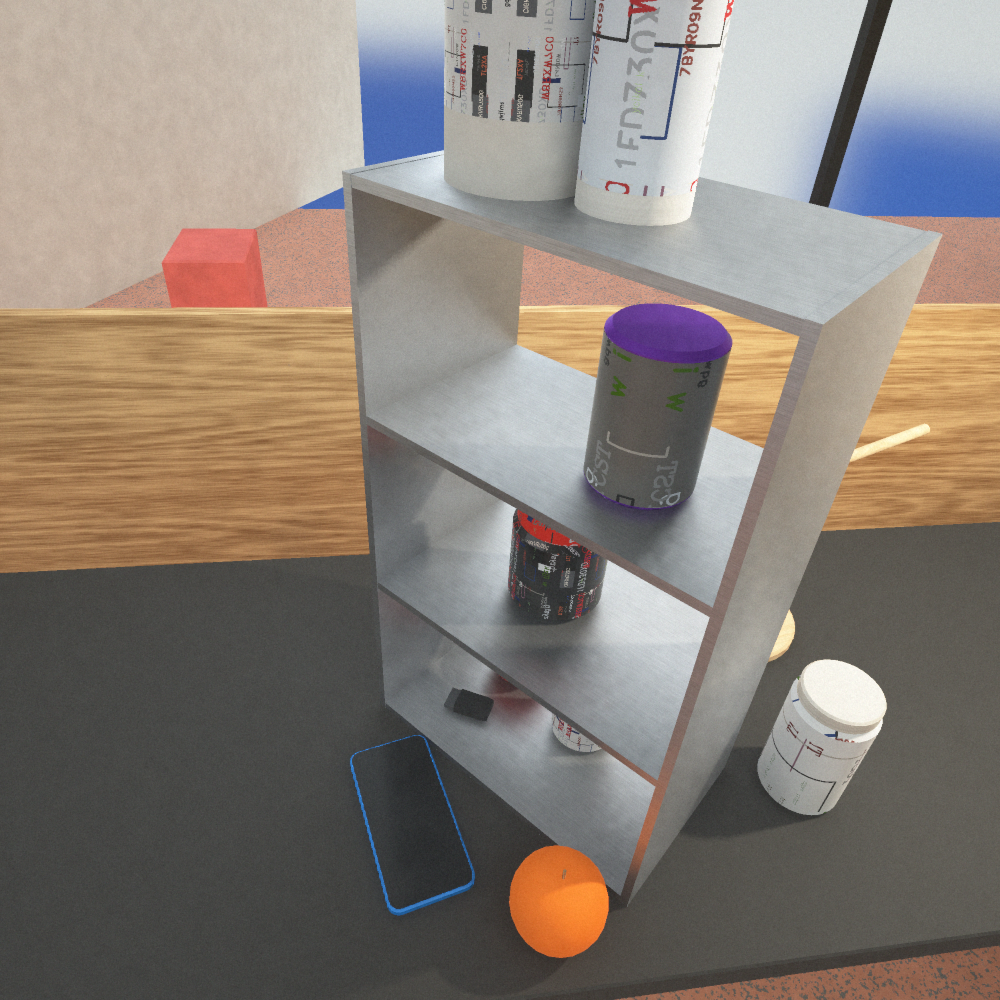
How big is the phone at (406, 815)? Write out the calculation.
Actual size ≈ 15.0 cm
Edges: (383, 745), (435, 902)
Apparent size = sqrt((435 - 383)^2 + (902 - 745)^2) = 165 px
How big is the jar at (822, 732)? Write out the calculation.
Actual size ≈ 14.5 cm
Edges: (786, 806), (856, 667)
Apparent size = sqrt((856 - 786)^2 + (806 - 667)^2) = 156 px
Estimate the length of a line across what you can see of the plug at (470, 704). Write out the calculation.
Actual size ≈ 4.6 cm
Edges: (448, 696), (490, 711)
Apparent size = sqrt((490 - 448)^2 + (711 - 696)^2) = 45 px
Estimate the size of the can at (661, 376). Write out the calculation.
Actual size ≈ 12.5 cm
Edges: (641, 509), (672, 305)
Apparent size = sqrt((672 - 641)^2 + (509 - 305)^2) = 206 px
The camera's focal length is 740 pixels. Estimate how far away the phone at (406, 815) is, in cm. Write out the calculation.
Distance from the camera = focal length * actual size / apparent size = 740 * 15.0 / 165 = 67.3 cm
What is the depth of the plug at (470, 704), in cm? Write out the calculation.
Distance from the camera = focal length * actual size / apparent size = 740 * 4.6 / 45 = 75.6 cm
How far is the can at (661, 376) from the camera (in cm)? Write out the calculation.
Distance from the camera = focal length * actual size / apparent size = 740 * 12.5 / 206 = 44.9 cm
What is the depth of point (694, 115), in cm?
36.6
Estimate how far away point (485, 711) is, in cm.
73.4
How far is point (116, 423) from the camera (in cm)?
96.0
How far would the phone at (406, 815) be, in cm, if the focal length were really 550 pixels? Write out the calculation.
Distance from the camera = focal length * actual size / apparent size = 550 * 15.0 / 165 = 50.0 cm
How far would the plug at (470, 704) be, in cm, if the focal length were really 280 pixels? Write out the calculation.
Distance from the camera = focal length * actual size / apparent size = 280 * 4.6 / 45 = 28.6 cm
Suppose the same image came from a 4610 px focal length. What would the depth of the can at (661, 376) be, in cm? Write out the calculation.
Distance from the camera = focal length * actual size / apparent size = 4610 * 12.5 / 206 = 279.7 cm
